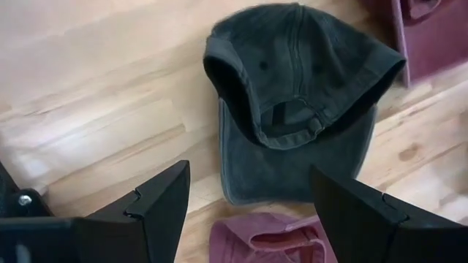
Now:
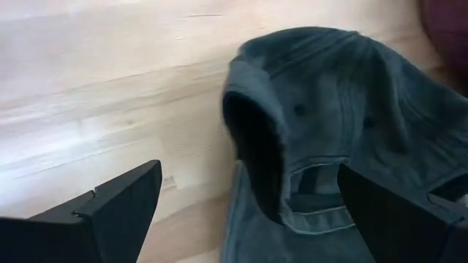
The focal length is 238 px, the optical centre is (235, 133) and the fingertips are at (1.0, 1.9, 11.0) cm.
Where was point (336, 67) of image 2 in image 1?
[285, 31]
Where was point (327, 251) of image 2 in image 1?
[296, 161]
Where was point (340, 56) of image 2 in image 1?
[286, 22]
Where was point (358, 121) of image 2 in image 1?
[306, 67]
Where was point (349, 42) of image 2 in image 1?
[290, 11]
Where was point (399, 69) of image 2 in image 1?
[331, 26]
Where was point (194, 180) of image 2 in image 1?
[197, 124]
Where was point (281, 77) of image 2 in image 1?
[246, 43]
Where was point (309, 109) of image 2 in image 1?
[270, 63]
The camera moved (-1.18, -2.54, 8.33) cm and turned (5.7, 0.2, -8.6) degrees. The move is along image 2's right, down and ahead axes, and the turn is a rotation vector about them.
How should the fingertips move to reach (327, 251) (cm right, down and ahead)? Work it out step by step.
Same point in image 1: (296, 161)
Lens distortion: small
With the camera's turn undone = (296, 161) rotated by (-5.7, -0.2, 8.6) degrees = (290, 194)
Shift in y = 194 − 251 = -57 px
Pixels from centre = 194 − 133 = 61 px
Depth = (focal length × move down − pixels from centre × move ahead) / shift = (238 × (-2.54) − 61 × 8.33) / (-57) = (-604.52 − 508.13) / (-57) = -1112.65 / (-57) = 19.5 cm
Right of the camera = (x − centre x) × depth / focal length = (327 − 235) × 19.5 / 238 = 7.5 cm
Down from the camera = (y − centre y) × depth / focal length = (251 − 133) × 19.5 / 238 = 9.7 cm
From the fingertips = (right, down, depth) − fingertips = (7.5, 9.7, 19.5) − (1.0, 1.9, 11.0) = (6.5, 7.8, 8.5) cm
Would the fingertips close on that exact spot? no
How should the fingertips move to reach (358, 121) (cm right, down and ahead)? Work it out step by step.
Same point in image 1: (306, 67)
Lens distortion: small
With the camera's turn undone = (306, 67) rotated by (-5.7, -0.2, 8.6) degrees = (311, 103)
Shift in x = 311 − 358 = -47 px
Pixels from centre = 311 − 235 = 76 px
Depth = (focal length × move right − pixels from centre × move ahead) / shift = (238 × (-1.18) − 76 × 8.33) / (-47) = (-280.84 − 633.08) / (-47) = -913.92 / (-47) = 19.4 cm
Right of the camera = (x − centre x) × depth / focal length = (358 − 235) × 19.4 / 238 = 10.0 cm
Down from the camera = (y − centre y) × depth / focal length = (121 − 133) × 19.4 / 238 = -1.0 cm
From the fingertips = (right, down, depth) − fingertips = (10.0, -1.0, 19.4) − (1.0, 1.9, 11.0) = (9.0, -2.9, 8.4) cm
Would the fingertips close on that exact spot? no
